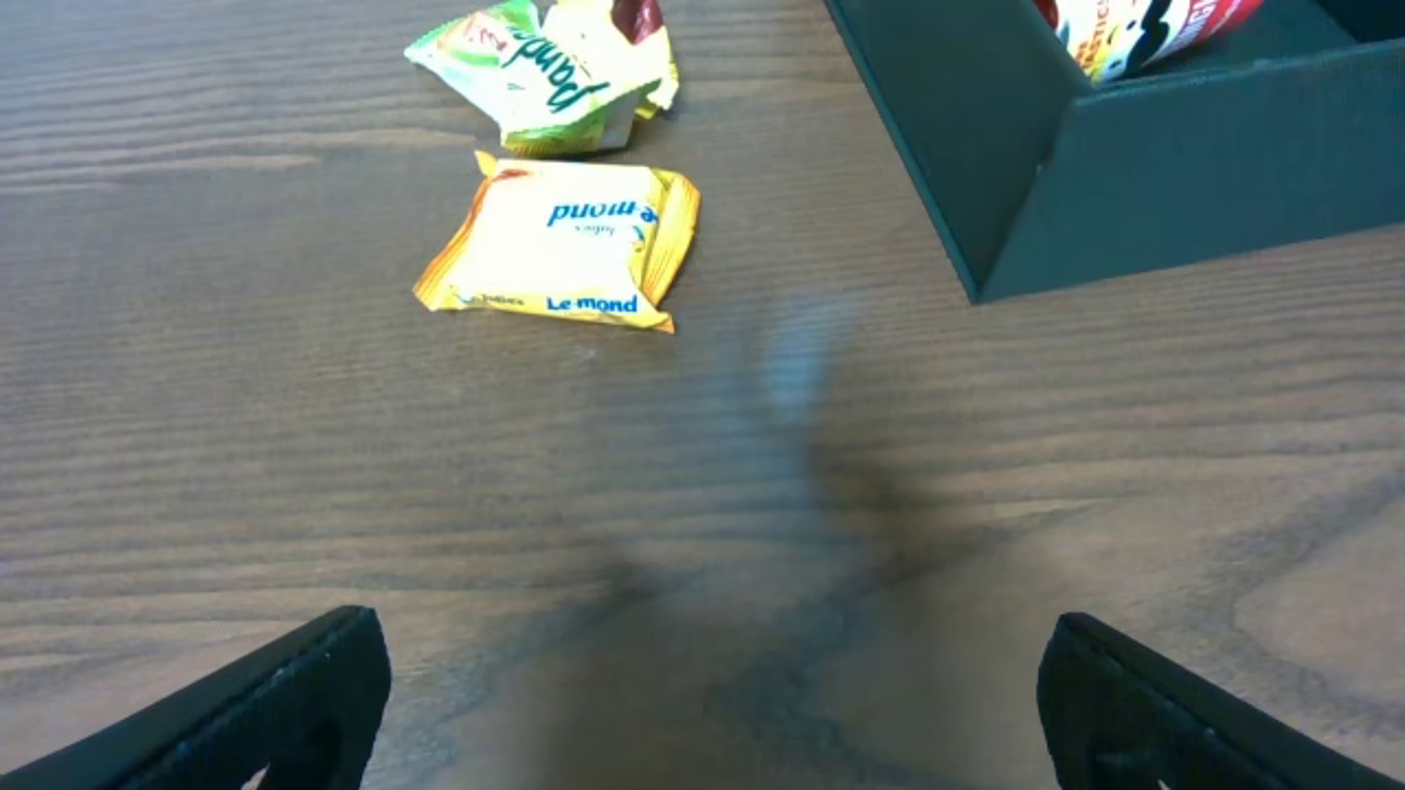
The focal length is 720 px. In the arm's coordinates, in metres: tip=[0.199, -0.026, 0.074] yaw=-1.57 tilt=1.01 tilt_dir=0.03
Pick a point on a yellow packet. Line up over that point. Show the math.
Yellow packet: at (567, 244)
Going straight down, the gripper lands at: (715, 727)
Offset right in the image ≈ -0.045 m
Offset up in the image ≈ 0.131 m
Image right, in the arm's axes = (cos(yaw), sin(yaw)) = (cos(-1.57), sin(-1.57)) = (0.001, -1.000)
Image up, in the arm's axes = (-sin(yaw), cos(yaw)) = (1.000, 0.001)
Move = offset right × image right + offset up × image up = -0.045 × (0.001, -1.000) + 0.131 × (1.000, 0.001) = (0.131, 0.045) m
New position = tip + move = (0.199, -0.026) + (0.131, 0.045) = (0.330, 0.019) m
Distance to move = √(0.131² + 0.045²) = 0.139 m
Lined up before the move (within 0.02 m)? 0.139 ≥ 0.02, so no
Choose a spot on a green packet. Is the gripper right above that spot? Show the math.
Green packet: at (558, 88)
Going straight down, the gripper lands at: (715, 727)
Offset right in the image ≈ -0.052 m
Offset up in the image ≈ 0.189 m
Image right, in the arm's axes = (cos(yaw), sin(yaw)) = (cos(-1.57), sin(-1.57)) = (0.001, -1.000)
Image up, in the arm's axes = (-sin(yaw), cos(yaw)) = (1.000, 0.001)
Move = offset right × image right + offset up × image up = -0.052 × (0.001, -1.000) + 0.189 × (1.000, 0.001) = (0.189, 0.052) m
New position = tip + move = (0.199, -0.026) + (0.189, 0.052) = (0.388, 0.026) m
Distance to move = √(0.189² + 0.052²) = 0.196 m
Lined up (within 0.02 m)? 0.196 ≥ 0.02, so no
